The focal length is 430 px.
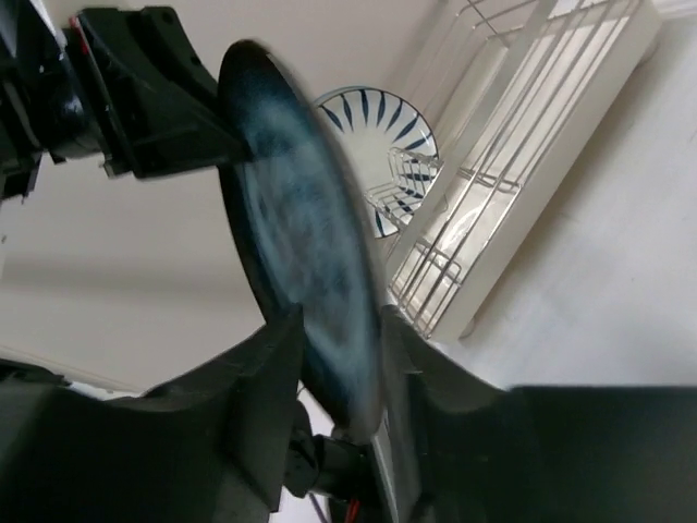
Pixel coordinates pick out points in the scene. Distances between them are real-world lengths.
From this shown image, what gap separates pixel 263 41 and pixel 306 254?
0.471 meters

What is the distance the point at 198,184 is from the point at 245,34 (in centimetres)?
21.7

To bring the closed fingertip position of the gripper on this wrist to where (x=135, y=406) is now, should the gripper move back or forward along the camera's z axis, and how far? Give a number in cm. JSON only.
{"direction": "back", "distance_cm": 10.5}

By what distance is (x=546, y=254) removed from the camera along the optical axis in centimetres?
40.5

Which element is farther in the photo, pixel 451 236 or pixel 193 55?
pixel 451 236

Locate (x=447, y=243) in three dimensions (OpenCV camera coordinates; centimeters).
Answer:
(11.1, -1.9, 53.4)

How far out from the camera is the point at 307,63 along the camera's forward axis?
60.0 centimetres

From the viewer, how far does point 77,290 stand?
63.3cm

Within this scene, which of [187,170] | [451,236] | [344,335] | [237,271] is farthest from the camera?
[237,271]

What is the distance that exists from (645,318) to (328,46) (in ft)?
1.688

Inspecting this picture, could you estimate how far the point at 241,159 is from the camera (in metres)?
0.250

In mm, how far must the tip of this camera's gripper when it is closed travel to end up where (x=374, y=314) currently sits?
30

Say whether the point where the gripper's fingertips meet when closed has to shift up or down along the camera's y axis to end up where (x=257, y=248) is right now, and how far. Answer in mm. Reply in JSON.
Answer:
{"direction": "up", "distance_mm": 25}

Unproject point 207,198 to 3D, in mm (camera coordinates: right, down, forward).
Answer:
(-225, -89, 638)

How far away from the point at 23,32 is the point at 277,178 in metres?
0.201

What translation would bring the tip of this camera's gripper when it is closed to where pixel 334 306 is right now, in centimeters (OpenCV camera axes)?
(-0.5, 0.4, 5.4)

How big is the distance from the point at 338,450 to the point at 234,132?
1.242ft

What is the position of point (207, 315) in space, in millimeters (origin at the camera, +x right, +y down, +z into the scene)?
(-248, 94, 702)

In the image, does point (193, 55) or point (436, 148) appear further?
point (436, 148)

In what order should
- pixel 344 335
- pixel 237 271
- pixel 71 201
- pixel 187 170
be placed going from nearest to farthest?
1. pixel 344 335
2. pixel 187 170
3. pixel 71 201
4. pixel 237 271

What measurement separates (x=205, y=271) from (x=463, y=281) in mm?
432

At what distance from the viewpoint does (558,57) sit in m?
0.489

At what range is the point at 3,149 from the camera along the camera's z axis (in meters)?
0.286

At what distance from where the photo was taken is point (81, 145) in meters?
0.310

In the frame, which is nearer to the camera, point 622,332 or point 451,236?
point 622,332

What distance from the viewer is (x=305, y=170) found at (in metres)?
0.206

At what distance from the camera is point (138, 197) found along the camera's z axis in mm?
611
